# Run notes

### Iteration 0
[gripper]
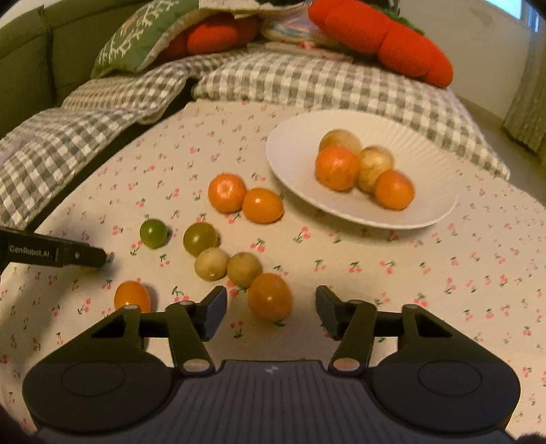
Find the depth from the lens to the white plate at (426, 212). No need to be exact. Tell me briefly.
Roughly 8 inches.
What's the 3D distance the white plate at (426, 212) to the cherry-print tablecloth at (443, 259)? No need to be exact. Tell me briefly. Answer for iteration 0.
Just about 2 inches.
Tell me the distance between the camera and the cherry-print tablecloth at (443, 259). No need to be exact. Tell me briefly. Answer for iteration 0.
8 inches from the camera.

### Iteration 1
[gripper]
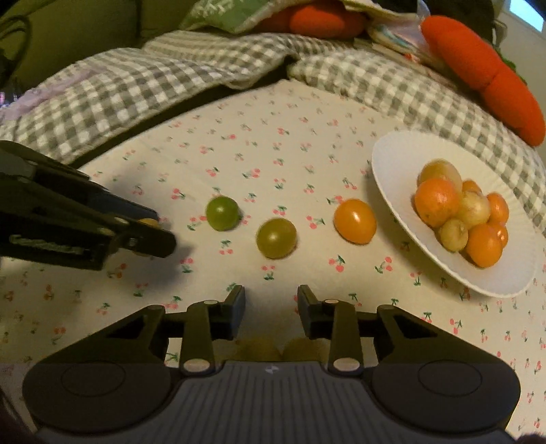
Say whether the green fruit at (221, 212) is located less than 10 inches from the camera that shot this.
Yes.
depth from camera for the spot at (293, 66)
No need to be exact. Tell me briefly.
Close to 15 inches.
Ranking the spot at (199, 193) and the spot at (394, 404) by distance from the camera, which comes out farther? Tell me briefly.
The spot at (199, 193), I'd say.

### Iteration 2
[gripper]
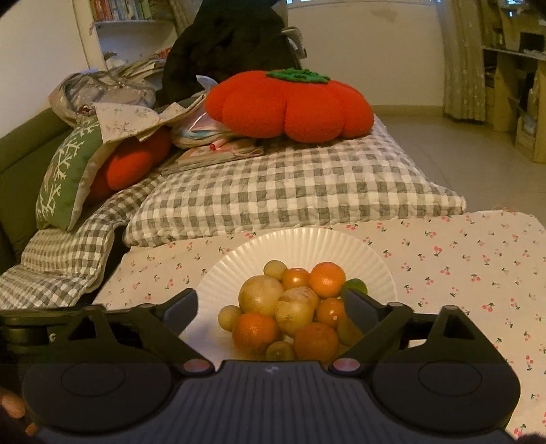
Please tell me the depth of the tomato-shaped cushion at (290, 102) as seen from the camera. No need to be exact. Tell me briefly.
Close to 16 inches.
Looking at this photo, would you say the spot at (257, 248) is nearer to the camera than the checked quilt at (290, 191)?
Yes.
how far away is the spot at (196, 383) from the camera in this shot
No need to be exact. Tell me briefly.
That's 2 inches.
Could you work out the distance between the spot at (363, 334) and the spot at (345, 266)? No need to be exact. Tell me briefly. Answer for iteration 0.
Close to 5 inches.
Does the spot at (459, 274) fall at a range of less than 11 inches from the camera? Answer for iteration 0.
Yes.
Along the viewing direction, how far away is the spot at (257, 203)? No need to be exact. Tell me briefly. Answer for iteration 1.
Estimated at 9 inches.
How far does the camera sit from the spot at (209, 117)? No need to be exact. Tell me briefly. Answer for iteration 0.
It's roughly 15 inches from the lens.
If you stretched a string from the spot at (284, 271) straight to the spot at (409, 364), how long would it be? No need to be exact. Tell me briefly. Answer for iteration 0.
Straight line: 6 inches.
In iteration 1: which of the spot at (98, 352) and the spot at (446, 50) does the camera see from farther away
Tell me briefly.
The spot at (446, 50), it's more distant.
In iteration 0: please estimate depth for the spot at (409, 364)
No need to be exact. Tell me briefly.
The camera is 2 inches from the spot at (409, 364).
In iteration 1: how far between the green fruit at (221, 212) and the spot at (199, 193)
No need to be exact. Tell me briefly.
About 2 inches, straight-line.
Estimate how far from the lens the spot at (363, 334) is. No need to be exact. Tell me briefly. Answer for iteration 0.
I'd say 3 inches.
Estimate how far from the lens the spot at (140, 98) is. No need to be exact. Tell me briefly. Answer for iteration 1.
Approximately 11 inches.
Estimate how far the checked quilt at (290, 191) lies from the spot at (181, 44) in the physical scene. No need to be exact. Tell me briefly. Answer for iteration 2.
About 42 inches, straight-line.
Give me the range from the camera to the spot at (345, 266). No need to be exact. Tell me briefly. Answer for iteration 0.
The depth is 8 inches.
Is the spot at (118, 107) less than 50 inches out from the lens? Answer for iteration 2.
Yes.
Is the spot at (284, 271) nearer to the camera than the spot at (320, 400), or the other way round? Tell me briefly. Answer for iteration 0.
The spot at (320, 400), by the look of it.
